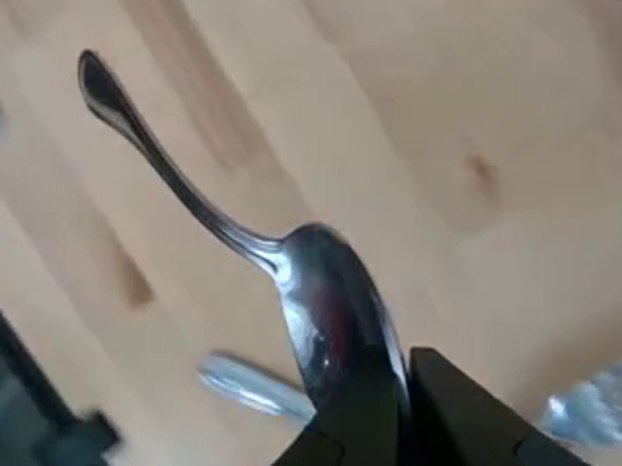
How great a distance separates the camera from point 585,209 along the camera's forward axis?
9.89 inches

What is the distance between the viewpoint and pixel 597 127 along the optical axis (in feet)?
0.795

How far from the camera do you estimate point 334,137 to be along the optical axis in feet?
0.894

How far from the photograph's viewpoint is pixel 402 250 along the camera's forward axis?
0.277 metres

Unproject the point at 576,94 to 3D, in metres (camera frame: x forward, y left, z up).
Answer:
(0.242, -0.103, 0.054)

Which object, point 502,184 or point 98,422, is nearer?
point 502,184

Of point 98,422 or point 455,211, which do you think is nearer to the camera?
point 455,211

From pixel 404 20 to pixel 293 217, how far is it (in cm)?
9.6

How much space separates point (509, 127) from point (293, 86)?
0.300 feet

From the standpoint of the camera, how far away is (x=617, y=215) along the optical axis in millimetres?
249

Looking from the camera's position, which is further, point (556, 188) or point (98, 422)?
point (98, 422)

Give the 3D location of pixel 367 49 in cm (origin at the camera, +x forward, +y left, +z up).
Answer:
(25.9, -2.3, 7.5)

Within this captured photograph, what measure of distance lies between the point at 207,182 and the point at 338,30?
0.090 metres

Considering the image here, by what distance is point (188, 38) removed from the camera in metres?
0.278

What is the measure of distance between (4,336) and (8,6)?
6.86 inches

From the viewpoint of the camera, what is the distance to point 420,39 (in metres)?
0.252

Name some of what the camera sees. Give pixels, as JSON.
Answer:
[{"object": "spoon", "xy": [219, 223]}]

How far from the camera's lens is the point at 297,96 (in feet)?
0.893
